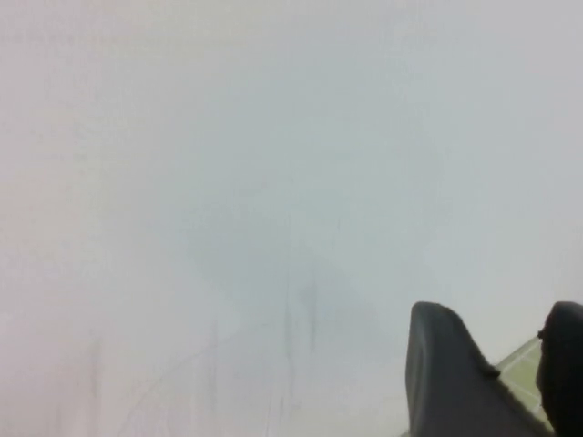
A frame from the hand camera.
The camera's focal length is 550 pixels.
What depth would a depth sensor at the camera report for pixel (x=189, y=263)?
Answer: around 222 millimetres
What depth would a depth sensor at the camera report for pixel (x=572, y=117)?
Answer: around 441 millimetres
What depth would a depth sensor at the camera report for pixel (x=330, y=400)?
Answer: around 333 millimetres
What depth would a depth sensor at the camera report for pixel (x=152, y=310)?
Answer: around 217 millimetres
